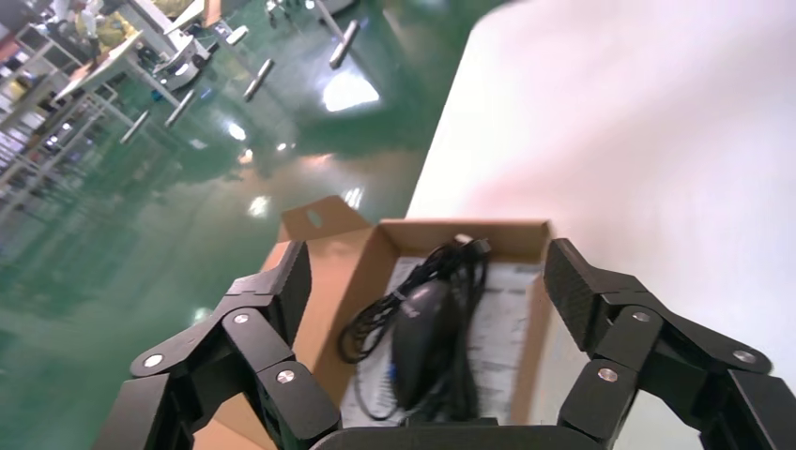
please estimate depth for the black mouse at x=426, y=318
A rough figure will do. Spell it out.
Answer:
Thirty-two centimetres
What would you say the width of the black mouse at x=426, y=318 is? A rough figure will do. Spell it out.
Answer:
Five centimetres
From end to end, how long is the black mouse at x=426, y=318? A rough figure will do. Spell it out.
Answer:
Eleven centimetres
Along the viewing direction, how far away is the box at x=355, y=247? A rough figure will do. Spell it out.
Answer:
Forty-three centimetres
